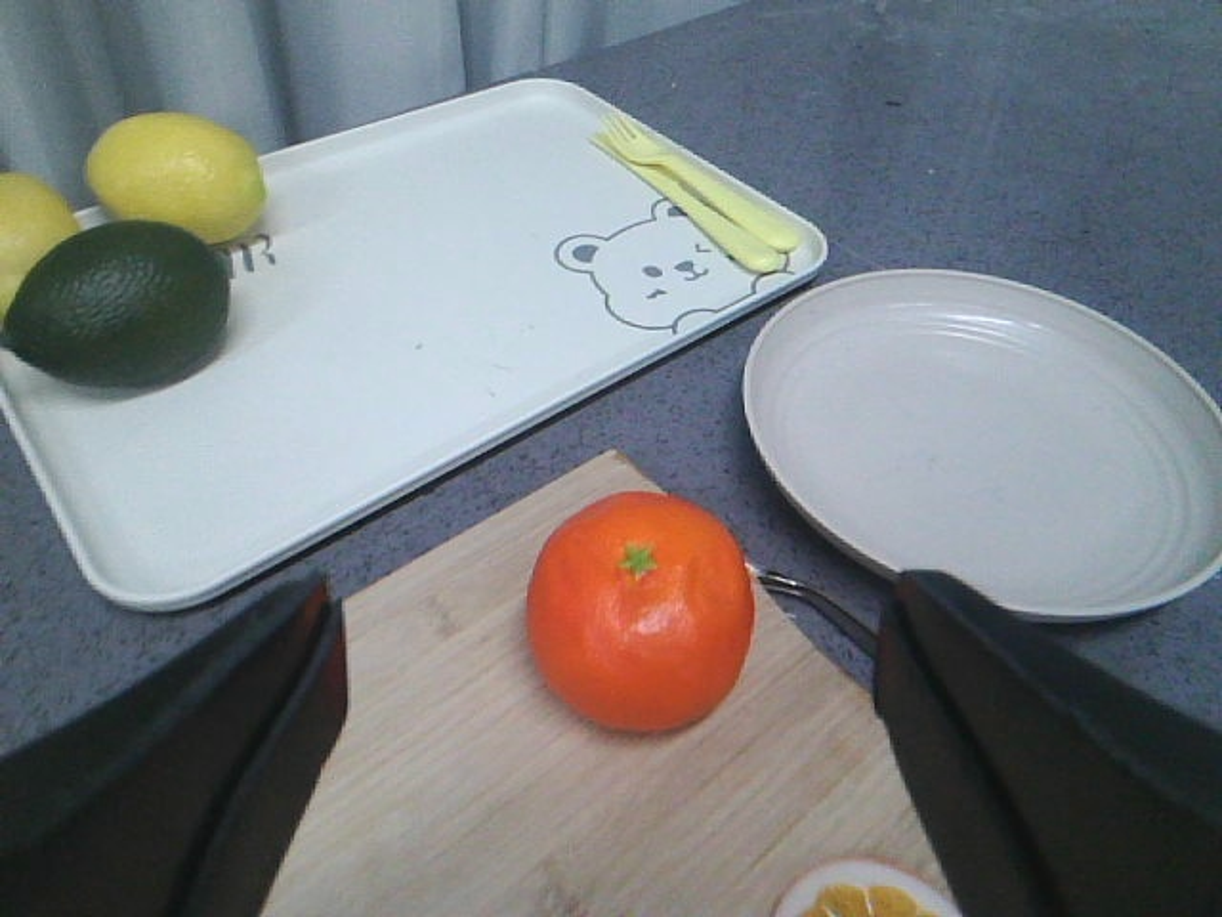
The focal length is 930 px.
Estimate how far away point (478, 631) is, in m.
0.32
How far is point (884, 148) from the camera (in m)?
0.60
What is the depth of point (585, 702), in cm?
27.2
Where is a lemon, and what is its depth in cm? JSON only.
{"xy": [178, 176], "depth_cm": 44.3}
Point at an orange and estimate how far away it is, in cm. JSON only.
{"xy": [640, 608], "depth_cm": 26.5}
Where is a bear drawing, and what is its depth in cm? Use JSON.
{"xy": [648, 274], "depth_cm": 48.9}
